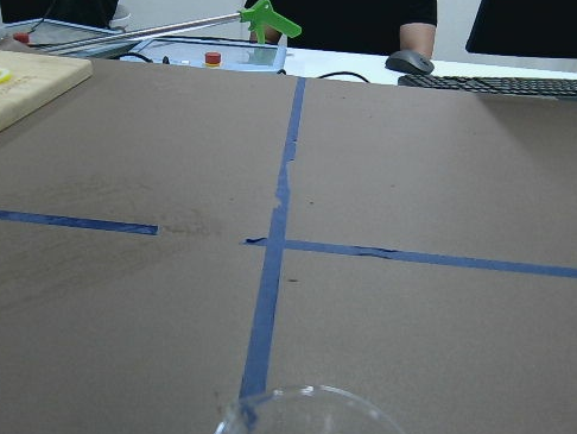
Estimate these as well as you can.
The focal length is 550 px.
- What's the z-distance of the surface at column 48, row 145 from the camera?
(a) 424 mm
(b) 596 mm
- (a) 424 mm
- Which is the closer of the two, the surface at column 414, row 214 or the surface at column 417, row 283?
(a) the surface at column 417, row 283
(b) the surface at column 414, row 214
- (a) the surface at column 417, row 283
- Work out how far the surface at column 105, row 221 is from the camera's viewpoint.
(a) 330 mm
(b) 531 mm
- (a) 330 mm
- Taking 290 mm as the threshold, is the surface at column 507, row 41 beyond it from the camera?
(a) Yes
(b) No
- (a) Yes
- Given the surface at column 109, row 86 and the surface at column 425, row 32, return the one farther from the camera.
(a) the surface at column 425, row 32
(b) the surface at column 109, row 86
- (a) the surface at column 425, row 32
